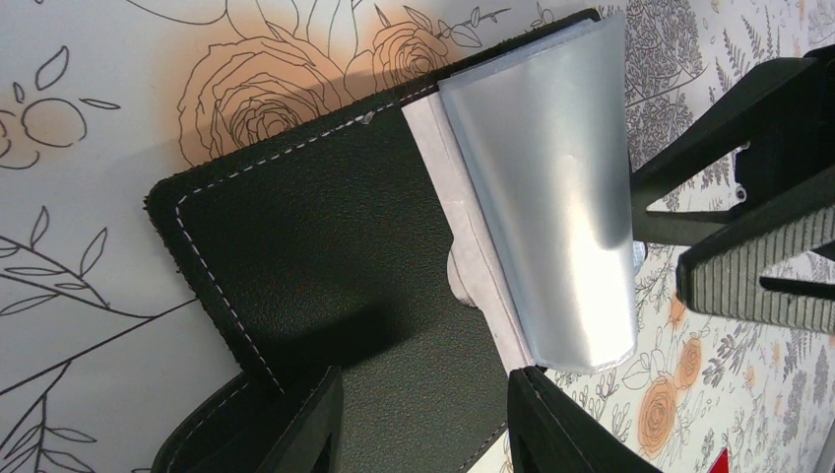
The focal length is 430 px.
[request] How far away is the card holder seen at [302, 229] from the hand's fingertips (cm)?
[reply] 4.5 cm.
